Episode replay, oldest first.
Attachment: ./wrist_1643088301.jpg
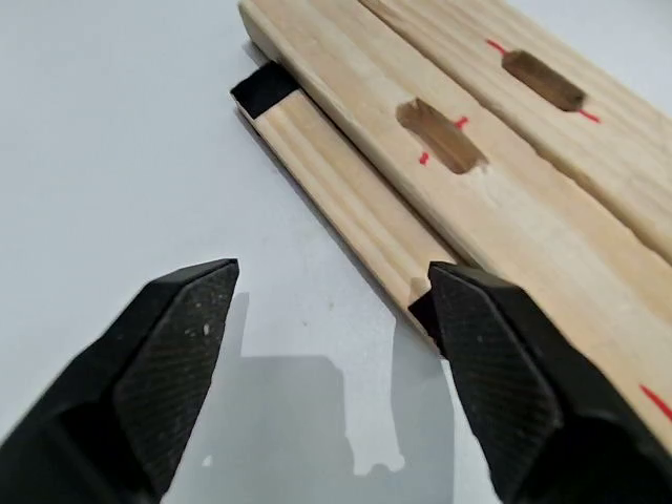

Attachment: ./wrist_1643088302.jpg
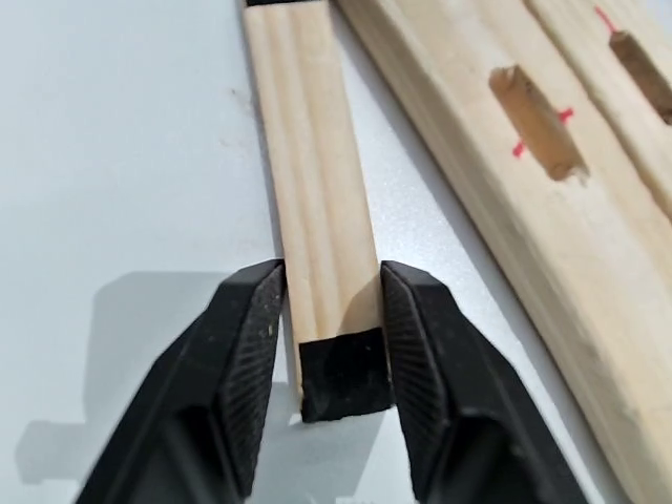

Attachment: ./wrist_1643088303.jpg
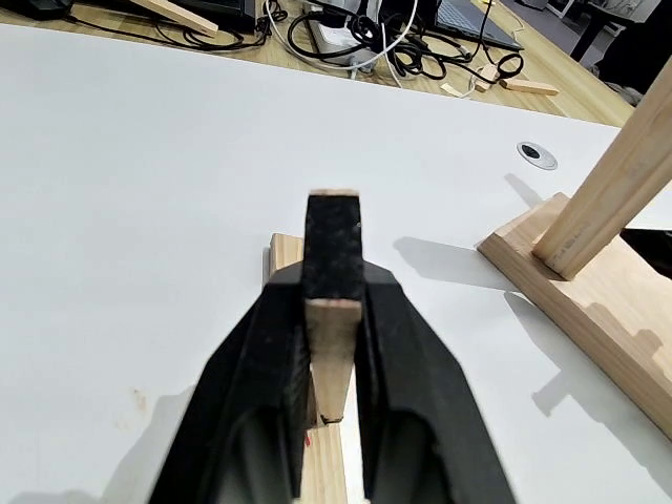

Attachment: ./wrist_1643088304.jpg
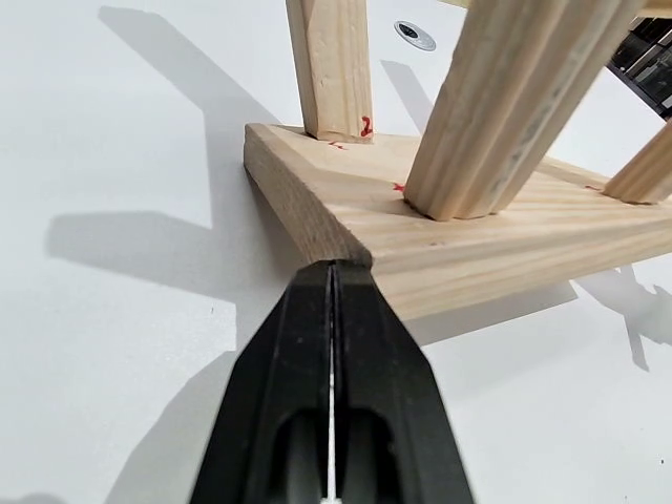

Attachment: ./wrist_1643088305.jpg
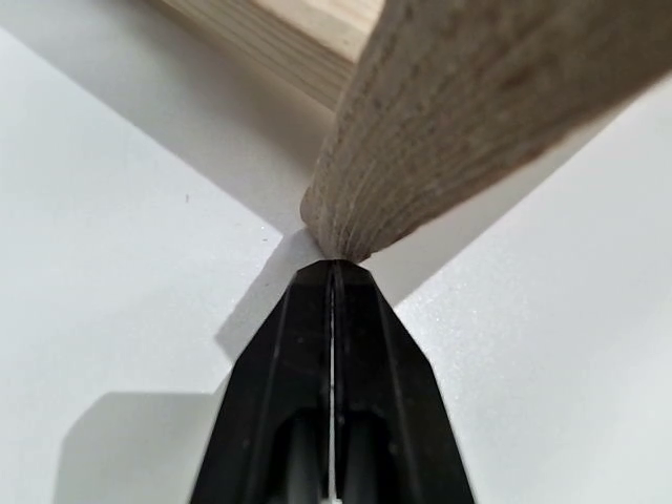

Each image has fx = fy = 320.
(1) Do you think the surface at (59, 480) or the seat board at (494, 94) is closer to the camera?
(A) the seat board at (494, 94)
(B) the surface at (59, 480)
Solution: (A) the seat board at (494, 94)
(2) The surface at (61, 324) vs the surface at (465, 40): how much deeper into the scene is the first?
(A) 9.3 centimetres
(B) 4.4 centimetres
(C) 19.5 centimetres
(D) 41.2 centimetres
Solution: (B) 4.4 centimetres
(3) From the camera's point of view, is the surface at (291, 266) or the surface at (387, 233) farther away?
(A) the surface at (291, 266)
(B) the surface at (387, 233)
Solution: (A) the surface at (291, 266)
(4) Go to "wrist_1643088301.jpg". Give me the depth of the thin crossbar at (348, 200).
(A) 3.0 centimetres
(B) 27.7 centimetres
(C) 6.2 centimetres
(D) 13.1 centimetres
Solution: (D) 13.1 centimetres
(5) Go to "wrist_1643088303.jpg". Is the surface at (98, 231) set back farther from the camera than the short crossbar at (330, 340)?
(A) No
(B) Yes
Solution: (B) Yes
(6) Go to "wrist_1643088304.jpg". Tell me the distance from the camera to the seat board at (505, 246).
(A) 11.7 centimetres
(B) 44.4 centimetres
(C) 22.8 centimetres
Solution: (A) 11.7 centimetres
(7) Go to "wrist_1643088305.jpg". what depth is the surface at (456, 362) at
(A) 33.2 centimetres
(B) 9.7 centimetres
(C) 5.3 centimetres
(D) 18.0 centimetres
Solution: (B) 9.7 centimetres
